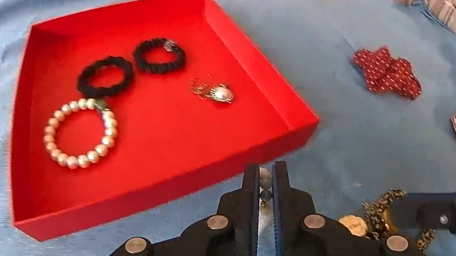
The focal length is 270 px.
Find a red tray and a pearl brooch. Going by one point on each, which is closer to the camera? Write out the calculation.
Red tray: pixel (181, 149), depth ≈ 19.7 cm
Pearl brooch: pixel (221, 94), depth ≈ 23.7 cm
Compare the depths: 19.7 < 23.7
Answer: red tray
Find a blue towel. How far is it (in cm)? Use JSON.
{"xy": [333, 20], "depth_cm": 43.0}
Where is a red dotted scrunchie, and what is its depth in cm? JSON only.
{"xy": [387, 71], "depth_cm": 30.9}
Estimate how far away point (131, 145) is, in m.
0.186
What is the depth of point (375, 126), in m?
0.268
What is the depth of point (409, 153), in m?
0.251
